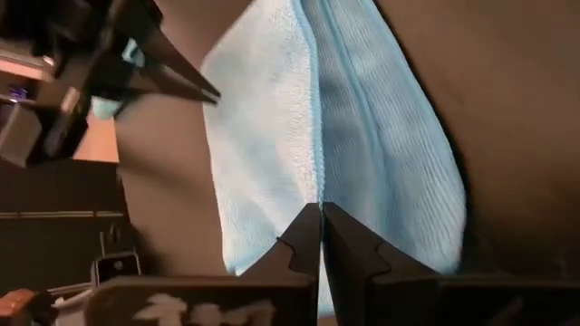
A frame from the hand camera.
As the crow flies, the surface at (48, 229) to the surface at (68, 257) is twenty-four centimetres.
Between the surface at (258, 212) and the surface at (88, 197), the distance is two hundred fifty-eight centimetres.
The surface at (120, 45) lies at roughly eighteen centimetres from the camera.
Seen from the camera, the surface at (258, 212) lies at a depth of twenty centimetres.
